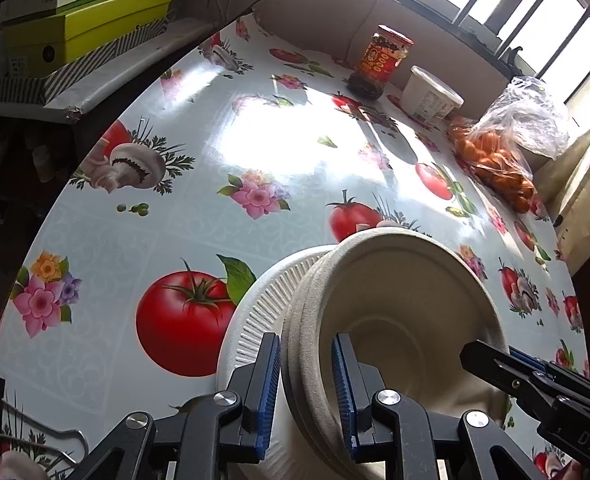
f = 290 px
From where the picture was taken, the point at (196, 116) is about eleven inches away.
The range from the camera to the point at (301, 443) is five inches.
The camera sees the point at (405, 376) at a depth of six inches.
